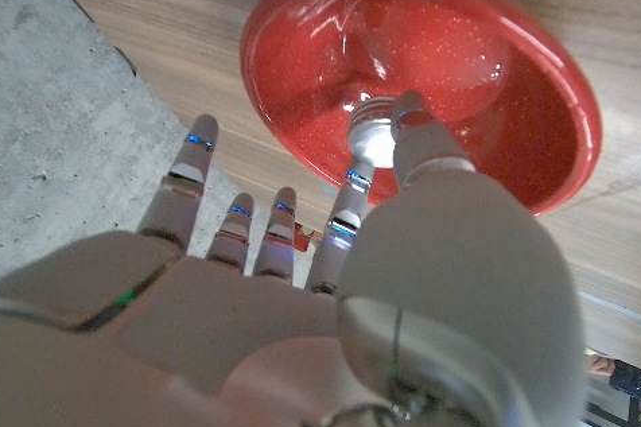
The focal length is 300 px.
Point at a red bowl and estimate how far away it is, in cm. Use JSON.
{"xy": [369, 28], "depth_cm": 15.9}
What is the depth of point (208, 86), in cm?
29.2
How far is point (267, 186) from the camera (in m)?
0.523
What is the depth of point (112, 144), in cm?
34.4
